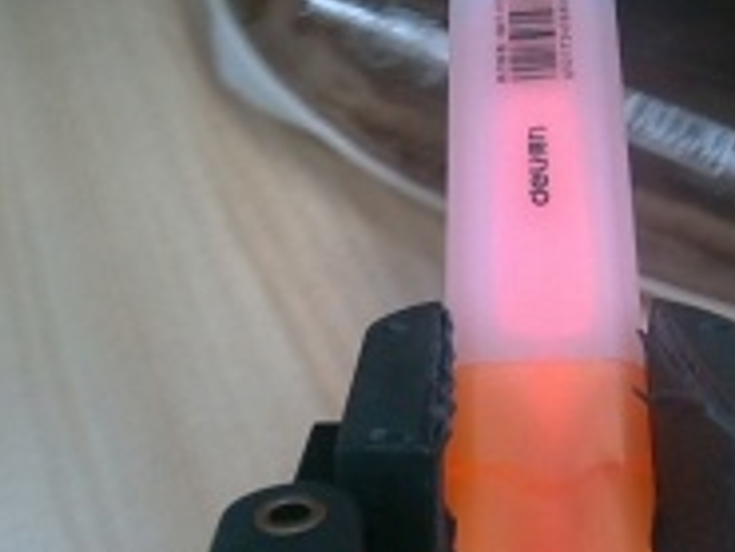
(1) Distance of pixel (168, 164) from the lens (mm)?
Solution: About 190 mm
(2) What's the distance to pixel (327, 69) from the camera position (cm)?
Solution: About 18.3 cm
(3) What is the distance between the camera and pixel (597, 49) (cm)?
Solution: About 10.5 cm
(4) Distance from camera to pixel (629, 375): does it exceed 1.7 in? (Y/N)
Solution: Y
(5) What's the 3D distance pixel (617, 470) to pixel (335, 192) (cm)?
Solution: About 11.3 cm
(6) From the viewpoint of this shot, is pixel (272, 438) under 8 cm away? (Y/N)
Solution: N
